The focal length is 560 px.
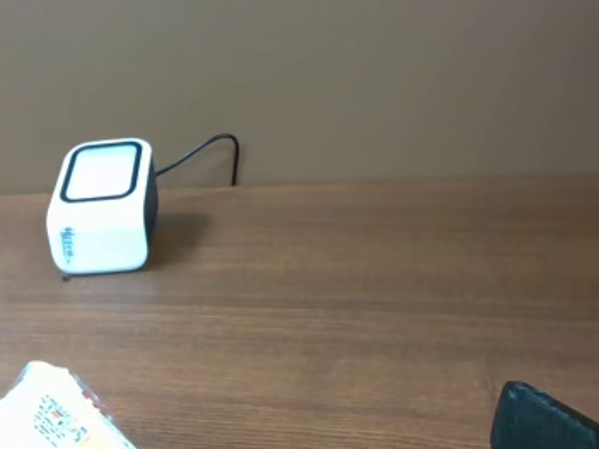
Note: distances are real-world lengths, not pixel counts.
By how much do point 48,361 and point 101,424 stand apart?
0.600 feet

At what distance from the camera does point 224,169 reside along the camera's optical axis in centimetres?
63.2

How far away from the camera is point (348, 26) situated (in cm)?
54.6

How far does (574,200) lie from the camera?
56.1 cm

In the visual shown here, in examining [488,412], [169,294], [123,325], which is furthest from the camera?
[169,294]

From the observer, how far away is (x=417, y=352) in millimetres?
382

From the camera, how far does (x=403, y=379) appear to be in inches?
14.19

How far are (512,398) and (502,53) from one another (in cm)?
52.2

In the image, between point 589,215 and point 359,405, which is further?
point 589,215

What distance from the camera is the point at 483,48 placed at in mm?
551

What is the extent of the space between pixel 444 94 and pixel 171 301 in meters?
0.342

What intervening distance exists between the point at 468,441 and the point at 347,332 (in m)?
0.110

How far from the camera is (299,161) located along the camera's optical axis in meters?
0.622

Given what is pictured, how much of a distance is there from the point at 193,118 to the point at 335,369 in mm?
345

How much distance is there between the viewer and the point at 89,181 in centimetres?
49.2

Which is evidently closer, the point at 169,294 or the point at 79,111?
the point at 169,294

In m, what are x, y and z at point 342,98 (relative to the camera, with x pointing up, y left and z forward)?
(0.132, -0.043, 0.583)

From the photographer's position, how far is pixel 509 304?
424 mm

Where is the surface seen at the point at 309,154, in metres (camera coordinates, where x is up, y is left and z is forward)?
(0.078, -0.010, 0.617)

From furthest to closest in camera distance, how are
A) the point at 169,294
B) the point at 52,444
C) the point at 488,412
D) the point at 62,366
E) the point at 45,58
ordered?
1. the point at 45,58
2. the point at 169,294
3. the point at 62,366
4. the point at 488,412
5. the point at 52,444

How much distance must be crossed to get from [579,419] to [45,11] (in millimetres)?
616

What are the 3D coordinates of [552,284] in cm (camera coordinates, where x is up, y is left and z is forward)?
(-4.4, -18.7, 44.3)

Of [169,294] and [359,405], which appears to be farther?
[169,294]
